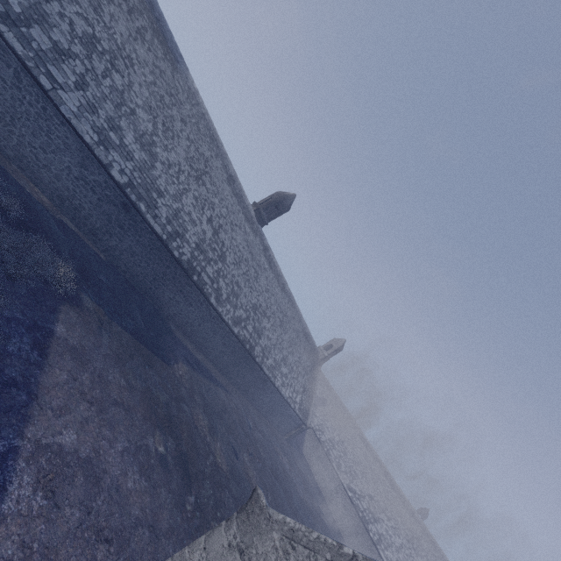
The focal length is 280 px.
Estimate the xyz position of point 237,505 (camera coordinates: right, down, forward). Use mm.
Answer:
(-1955, 10339, 12898)

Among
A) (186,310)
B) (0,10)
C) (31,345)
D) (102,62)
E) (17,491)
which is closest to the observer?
(17,491)

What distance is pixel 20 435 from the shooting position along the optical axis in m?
5.79

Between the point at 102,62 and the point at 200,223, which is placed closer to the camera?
the point at 102,62

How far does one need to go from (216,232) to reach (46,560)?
1652 centimetres

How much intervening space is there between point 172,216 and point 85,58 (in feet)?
23.9

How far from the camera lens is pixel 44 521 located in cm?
531

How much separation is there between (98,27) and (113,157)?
544cm

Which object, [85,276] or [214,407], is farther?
[214,407]

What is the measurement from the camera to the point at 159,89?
49.3ft

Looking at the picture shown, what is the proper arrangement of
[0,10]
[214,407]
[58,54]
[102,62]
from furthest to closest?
[214,407] → [102,62] → [58,54] → [0,10]

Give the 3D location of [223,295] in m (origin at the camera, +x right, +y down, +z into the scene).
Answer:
(-3.99, 1.08, 19.80)

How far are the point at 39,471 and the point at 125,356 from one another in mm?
5569

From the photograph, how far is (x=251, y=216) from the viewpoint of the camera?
2350 cm

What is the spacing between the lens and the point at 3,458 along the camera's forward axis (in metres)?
5.27

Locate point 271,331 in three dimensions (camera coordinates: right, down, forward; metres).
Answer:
(-0.85, 4.76, 26.03)

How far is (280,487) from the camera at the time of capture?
811 inches

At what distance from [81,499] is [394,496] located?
145ft

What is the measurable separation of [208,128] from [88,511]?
19.8 meters

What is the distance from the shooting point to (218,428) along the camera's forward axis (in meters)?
15.9

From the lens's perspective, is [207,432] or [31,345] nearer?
[31,345]

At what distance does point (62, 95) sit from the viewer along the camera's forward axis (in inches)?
430

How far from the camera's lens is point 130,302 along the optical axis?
14234mm
